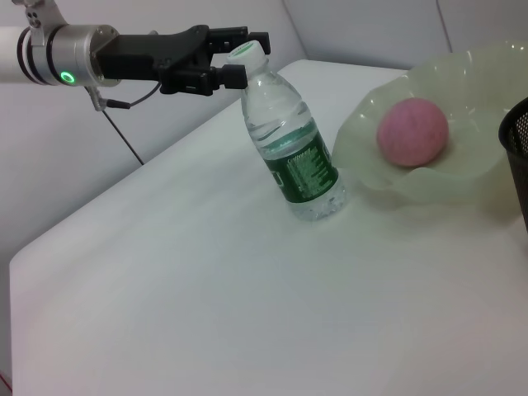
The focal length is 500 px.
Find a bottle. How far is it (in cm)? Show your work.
Location: (294, 140)
Edges: (240, 45), (326, 215)
Span in pixels = √((326 - 240)² + (215 - 45)²) = 191 px
Real span ≈ 18.0 cm
Distance from the camera = focal length × real span / span in pixels = 500 × 18.0 / 191 = 47.1 cm
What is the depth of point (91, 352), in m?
0.500
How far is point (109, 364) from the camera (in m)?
0.472
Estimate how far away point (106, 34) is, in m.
0.463
